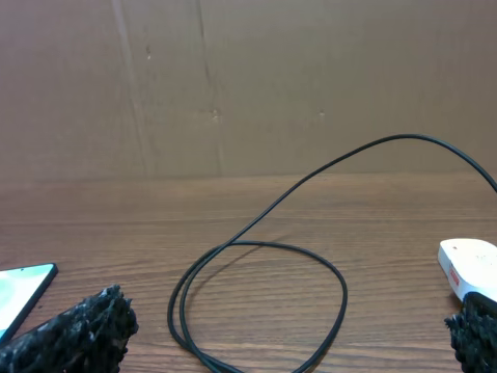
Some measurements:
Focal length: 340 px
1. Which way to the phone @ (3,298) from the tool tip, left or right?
left
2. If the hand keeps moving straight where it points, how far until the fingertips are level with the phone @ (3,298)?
20.0 cm
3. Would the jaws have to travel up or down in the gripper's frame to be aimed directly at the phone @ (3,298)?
down
